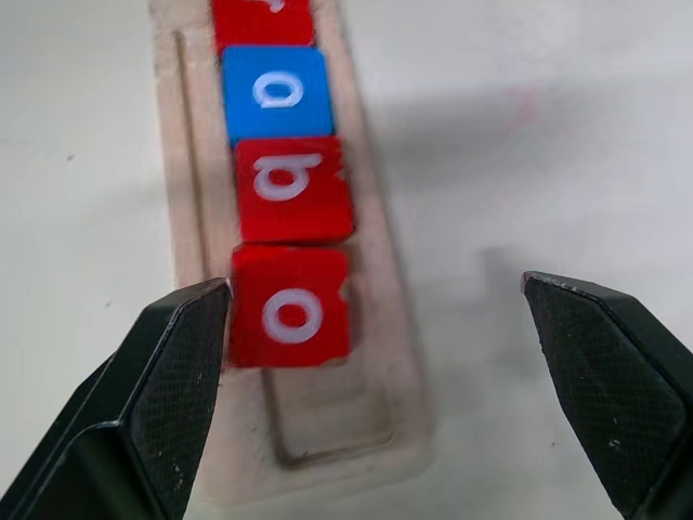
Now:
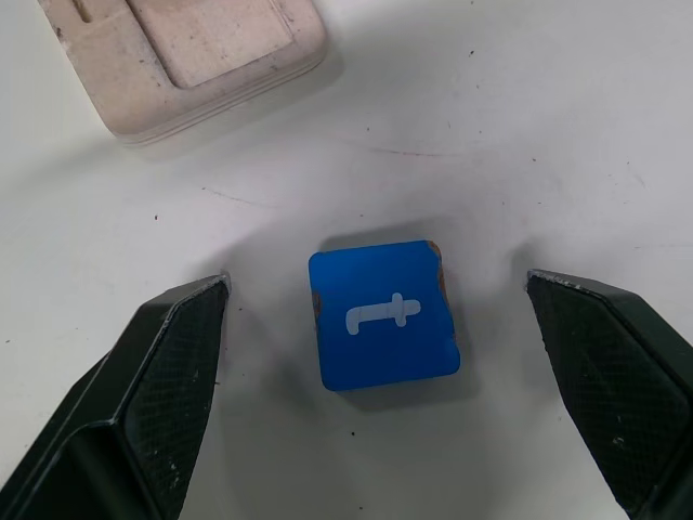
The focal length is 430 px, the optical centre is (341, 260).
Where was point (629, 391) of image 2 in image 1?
on the gripper
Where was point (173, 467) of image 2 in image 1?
on the gripper
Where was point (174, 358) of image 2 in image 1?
on the gripper
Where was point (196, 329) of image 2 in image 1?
on the gripper
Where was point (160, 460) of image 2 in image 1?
on the gripper
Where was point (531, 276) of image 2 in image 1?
on the gripper
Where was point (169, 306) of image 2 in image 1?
on the gripper
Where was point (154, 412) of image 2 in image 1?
on the gripper
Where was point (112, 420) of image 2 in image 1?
on the gripper
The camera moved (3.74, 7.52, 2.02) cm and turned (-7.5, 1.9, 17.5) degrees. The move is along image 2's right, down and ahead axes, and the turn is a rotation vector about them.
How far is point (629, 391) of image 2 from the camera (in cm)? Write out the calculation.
Match in image 1: it moves with the camera, so can't triangulate
Depth by eye: about 6.7 cm
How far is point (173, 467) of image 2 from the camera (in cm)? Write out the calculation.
Match in image 1: it moves with the camera, so can't triangulate
Depth by eye: about 6.9 cm
